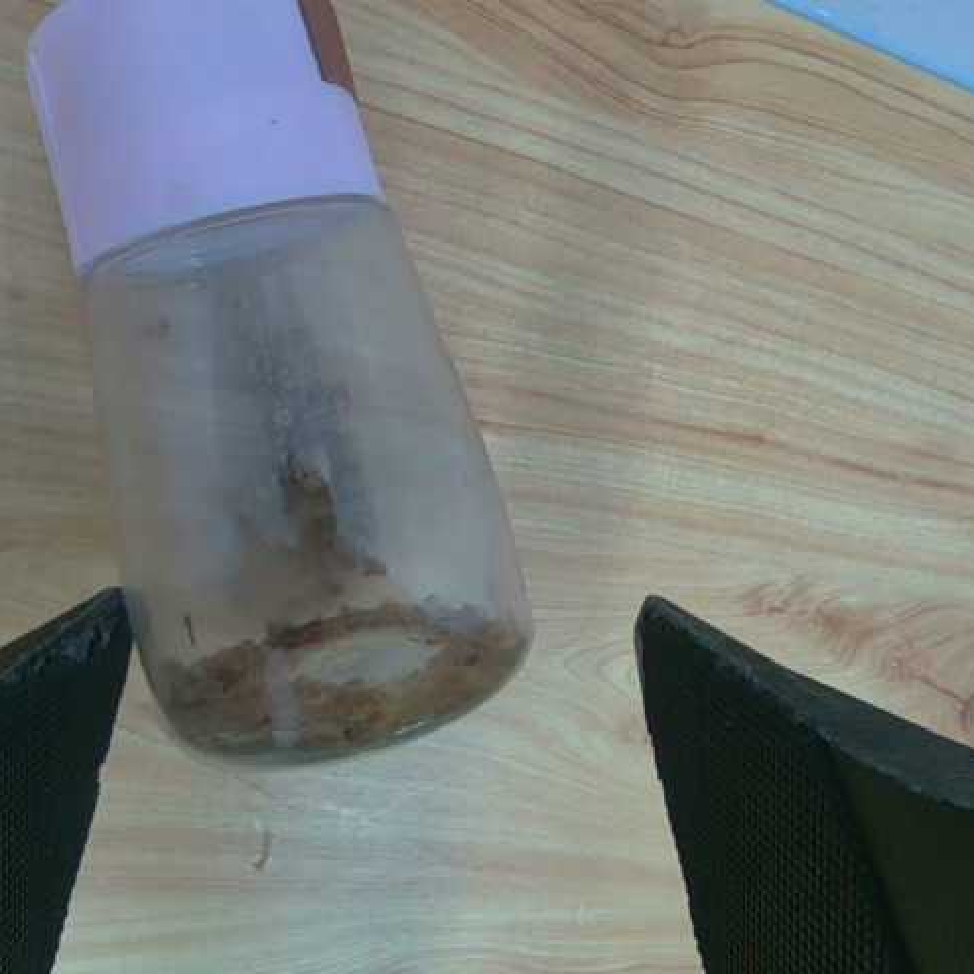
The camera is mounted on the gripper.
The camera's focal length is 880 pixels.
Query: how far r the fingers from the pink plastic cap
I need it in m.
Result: 0.080 m.
